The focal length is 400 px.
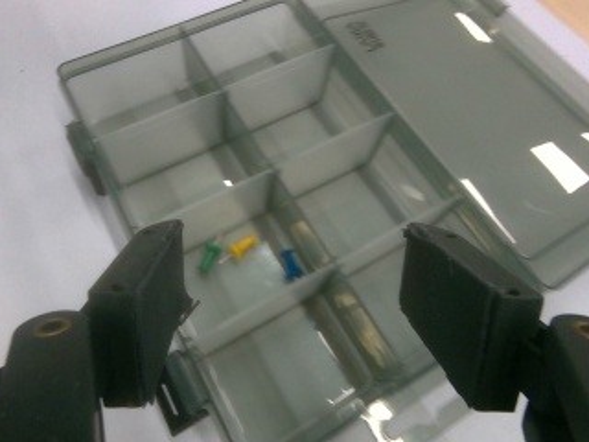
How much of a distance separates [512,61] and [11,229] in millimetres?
311

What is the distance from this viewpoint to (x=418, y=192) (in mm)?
219

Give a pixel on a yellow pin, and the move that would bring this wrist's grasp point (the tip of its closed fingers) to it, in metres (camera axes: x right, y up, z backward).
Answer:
(242, 247), offset (-0.024, -0.006, -0.079)

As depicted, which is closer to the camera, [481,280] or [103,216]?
[481,280]

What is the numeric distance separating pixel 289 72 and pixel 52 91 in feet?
0.466

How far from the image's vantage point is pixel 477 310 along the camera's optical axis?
0.241 ft

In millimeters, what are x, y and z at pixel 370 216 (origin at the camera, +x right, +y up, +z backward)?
(39, 2, -211)

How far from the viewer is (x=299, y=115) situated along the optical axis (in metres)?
0.231

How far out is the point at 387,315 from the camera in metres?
0.192

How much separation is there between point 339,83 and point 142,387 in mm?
213

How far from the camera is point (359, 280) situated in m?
0.197

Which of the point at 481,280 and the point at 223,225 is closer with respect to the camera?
the point at 481,280

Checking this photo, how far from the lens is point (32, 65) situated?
0.228m

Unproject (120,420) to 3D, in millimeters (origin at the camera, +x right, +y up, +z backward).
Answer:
(-72, -83, -160)

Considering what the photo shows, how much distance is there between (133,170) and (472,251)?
163mm

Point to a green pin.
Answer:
(208, 256)

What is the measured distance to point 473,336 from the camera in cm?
7.5

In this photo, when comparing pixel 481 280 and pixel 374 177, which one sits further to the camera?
pixel 374 177

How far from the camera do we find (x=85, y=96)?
19.6 cm

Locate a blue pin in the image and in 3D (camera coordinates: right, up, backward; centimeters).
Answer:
(289, 266), at (-0.3, -2.1, -19.1)
